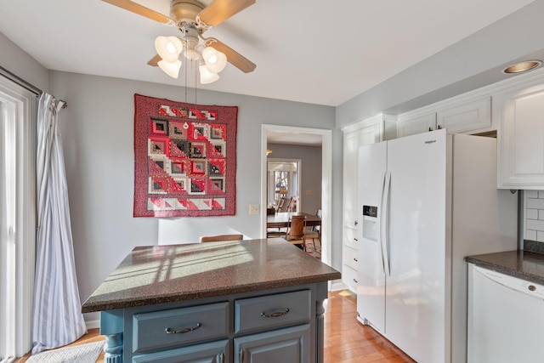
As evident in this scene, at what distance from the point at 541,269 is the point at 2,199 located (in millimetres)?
3725

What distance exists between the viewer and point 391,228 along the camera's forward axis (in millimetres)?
2186

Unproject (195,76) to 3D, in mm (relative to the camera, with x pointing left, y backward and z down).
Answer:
(750, -2463, -1028)

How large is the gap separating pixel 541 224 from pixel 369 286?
1.38m

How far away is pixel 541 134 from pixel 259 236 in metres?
2.51

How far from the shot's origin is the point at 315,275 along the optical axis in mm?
1240

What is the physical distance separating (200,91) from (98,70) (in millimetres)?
930

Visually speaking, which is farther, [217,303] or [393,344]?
[393,344]

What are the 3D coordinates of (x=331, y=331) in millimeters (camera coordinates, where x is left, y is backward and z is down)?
(-570, -2438, 1444)

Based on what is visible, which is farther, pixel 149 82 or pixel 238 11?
pixel 149 82

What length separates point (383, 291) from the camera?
2252mm

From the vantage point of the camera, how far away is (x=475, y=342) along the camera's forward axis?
1747 mm

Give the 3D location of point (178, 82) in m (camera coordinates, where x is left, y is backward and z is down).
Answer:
(0.97, -2.62, -1.02)

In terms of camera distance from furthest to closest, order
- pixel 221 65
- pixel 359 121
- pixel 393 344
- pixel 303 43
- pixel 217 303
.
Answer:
pixel 359 121 > pixel 393 344 > pixel 303 43 > pixel 221 65 > pixel 217 303

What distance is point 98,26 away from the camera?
1692 millimetres

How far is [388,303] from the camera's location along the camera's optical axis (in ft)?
7.20

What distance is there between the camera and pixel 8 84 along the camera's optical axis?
5.92 ft

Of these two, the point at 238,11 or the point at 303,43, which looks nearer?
the point at 238,11

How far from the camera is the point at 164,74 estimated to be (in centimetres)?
245

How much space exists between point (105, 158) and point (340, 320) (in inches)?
114

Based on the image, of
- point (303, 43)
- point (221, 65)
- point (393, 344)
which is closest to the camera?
point (221, 65)

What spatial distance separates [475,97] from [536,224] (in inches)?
41.8

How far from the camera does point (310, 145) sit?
6617 millimetres
